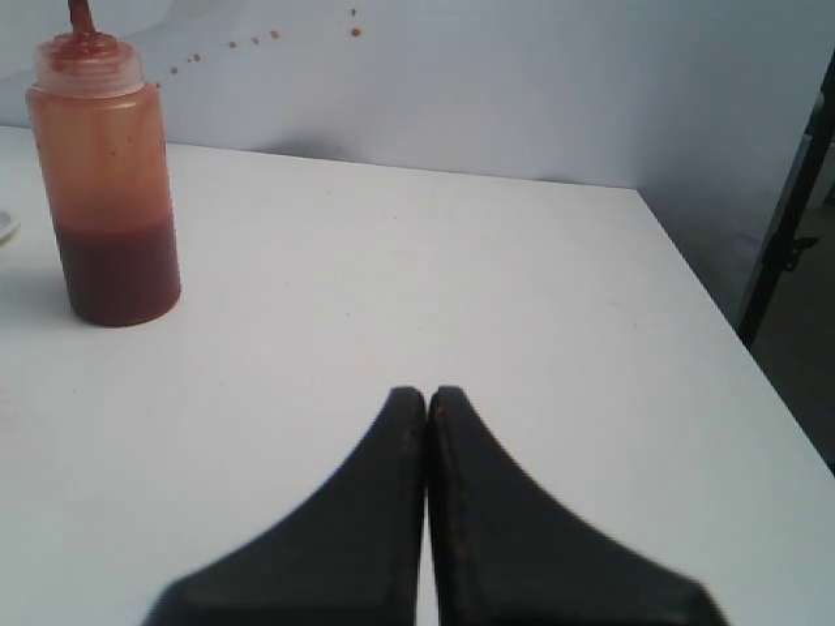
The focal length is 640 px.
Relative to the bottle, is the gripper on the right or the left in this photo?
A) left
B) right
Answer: B) right
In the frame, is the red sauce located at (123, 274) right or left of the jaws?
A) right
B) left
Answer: B) left
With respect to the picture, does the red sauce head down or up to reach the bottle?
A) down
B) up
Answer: B) up
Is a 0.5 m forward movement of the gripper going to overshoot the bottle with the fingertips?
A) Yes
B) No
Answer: A) Yes
